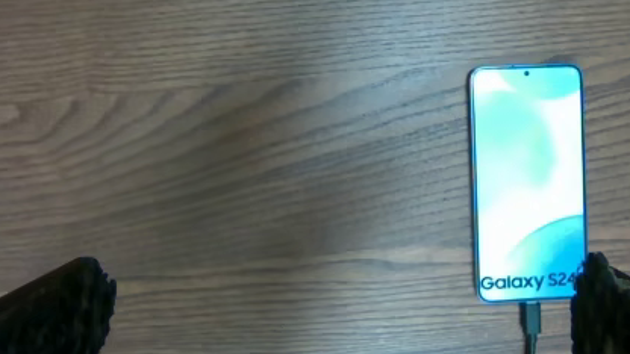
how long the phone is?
Approximately 6.2 inches.
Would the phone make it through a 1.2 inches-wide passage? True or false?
False.
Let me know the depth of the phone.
It's roughly 12.8 inches from the lens.
